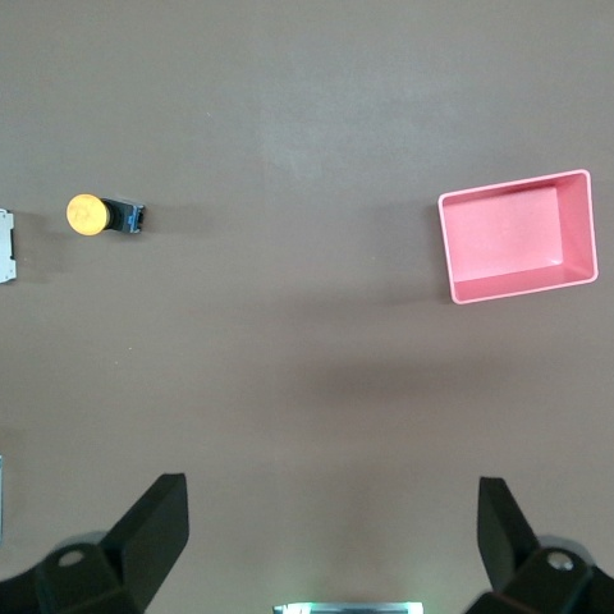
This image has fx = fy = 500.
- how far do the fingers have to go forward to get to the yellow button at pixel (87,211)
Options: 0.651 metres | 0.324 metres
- 0.324 metres
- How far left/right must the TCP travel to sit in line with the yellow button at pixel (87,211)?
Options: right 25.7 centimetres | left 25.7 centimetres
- left 25.7 centimetres
